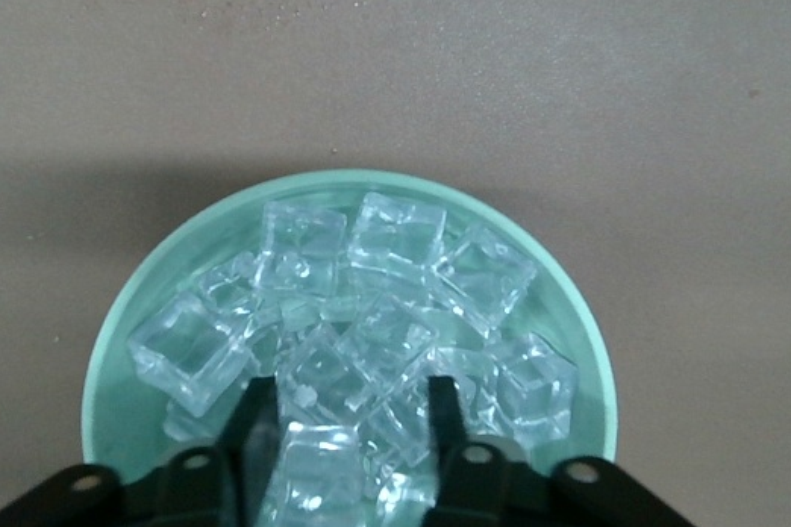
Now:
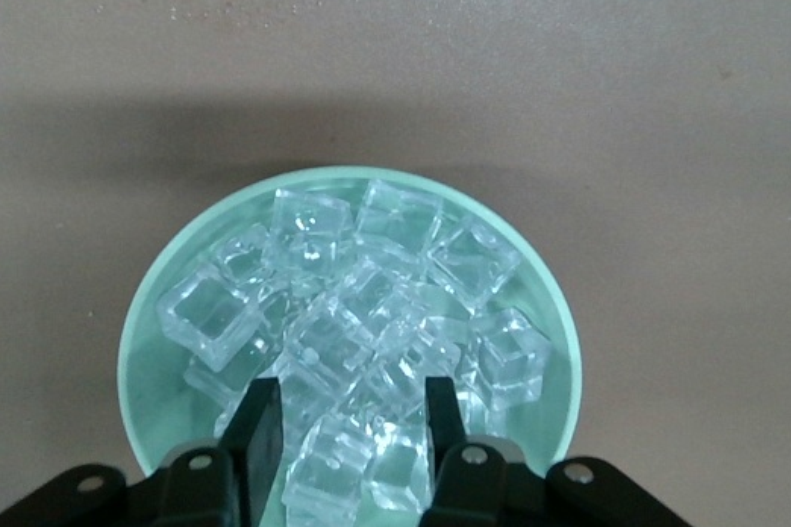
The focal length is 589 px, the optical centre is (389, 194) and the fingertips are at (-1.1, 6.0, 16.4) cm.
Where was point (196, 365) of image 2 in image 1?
[174, 411]
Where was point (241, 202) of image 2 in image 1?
[226, 213]
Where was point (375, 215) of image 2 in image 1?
[374, 231]
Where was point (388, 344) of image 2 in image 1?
[394, 379]
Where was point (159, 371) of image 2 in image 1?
[133, 420]
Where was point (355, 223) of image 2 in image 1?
[352, 240]
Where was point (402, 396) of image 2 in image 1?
[411, 439]
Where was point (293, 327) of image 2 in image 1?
[286, 365]
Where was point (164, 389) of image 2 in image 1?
[138, 440]
